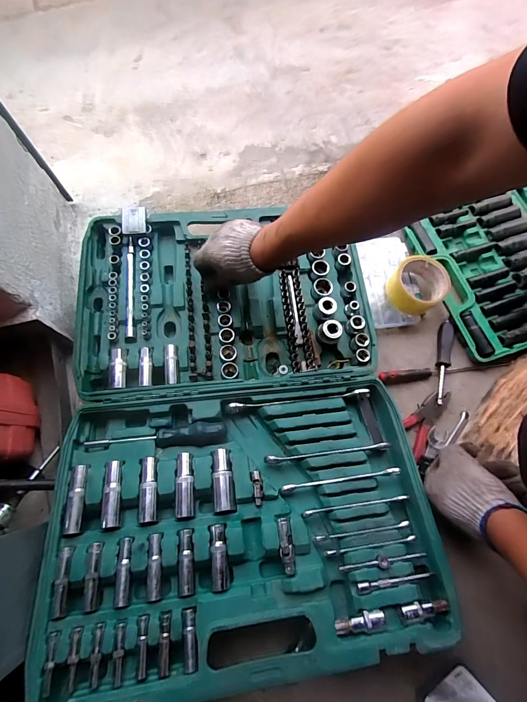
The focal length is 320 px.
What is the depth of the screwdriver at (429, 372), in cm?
52.9
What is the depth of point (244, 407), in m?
0.486
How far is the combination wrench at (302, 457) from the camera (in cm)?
44.3
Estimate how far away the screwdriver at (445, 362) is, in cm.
53.5
